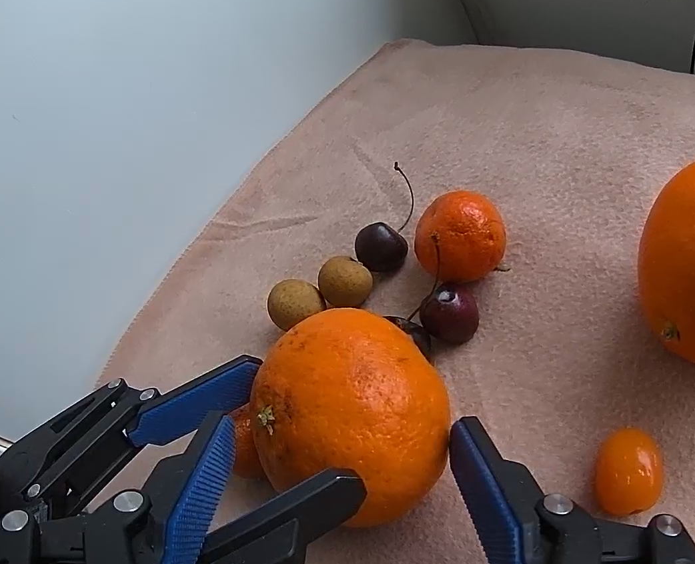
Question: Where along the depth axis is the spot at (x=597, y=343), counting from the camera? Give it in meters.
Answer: Roughly 0.133 meters

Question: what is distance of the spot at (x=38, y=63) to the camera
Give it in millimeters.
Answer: Roughly 172 millimeters

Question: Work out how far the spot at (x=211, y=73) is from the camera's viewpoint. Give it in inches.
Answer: Roughly 10.1 inches

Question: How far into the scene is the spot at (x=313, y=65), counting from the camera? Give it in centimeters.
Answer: Roughly 30.8 centimeters

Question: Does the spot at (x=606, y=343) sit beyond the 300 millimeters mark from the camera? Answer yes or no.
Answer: No

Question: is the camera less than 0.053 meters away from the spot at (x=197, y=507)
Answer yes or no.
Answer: No

